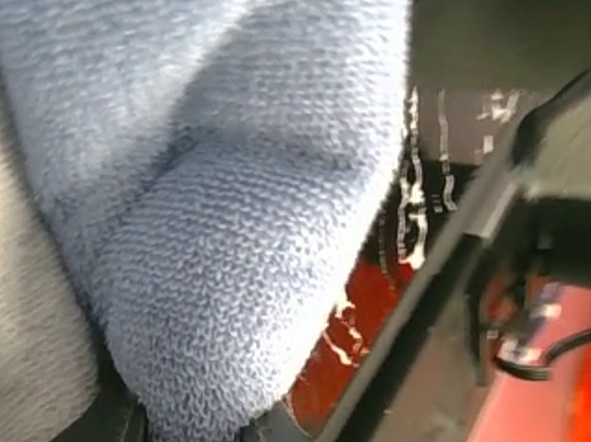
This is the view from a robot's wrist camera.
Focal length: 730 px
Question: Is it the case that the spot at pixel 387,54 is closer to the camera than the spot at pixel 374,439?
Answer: yes

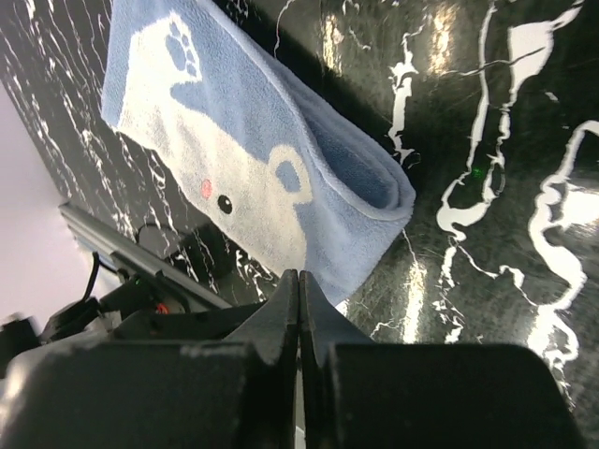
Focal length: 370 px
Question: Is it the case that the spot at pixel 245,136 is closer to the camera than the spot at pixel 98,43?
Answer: yes

